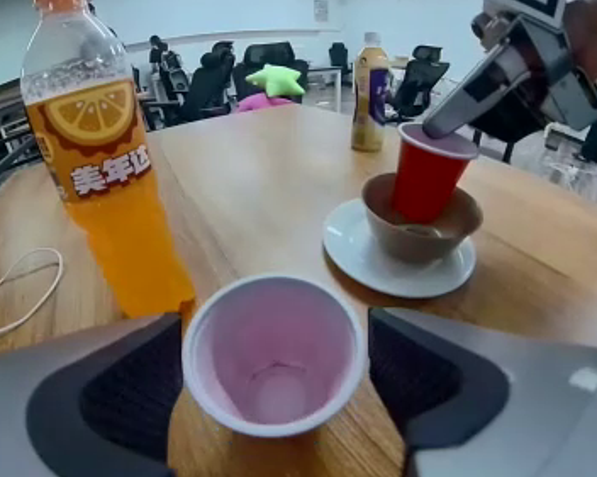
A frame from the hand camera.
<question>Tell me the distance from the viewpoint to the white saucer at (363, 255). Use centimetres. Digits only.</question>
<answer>24.9</answer>
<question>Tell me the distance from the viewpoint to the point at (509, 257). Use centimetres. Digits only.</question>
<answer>23.9</answer>
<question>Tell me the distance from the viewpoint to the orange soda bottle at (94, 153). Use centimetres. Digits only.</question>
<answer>10.2</answer>
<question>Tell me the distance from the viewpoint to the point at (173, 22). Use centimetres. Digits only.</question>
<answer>367.7</answer>
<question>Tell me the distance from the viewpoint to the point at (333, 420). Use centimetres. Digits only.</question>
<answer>14.6</answer>
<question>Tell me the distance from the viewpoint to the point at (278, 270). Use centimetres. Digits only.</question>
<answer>24.5</answer>
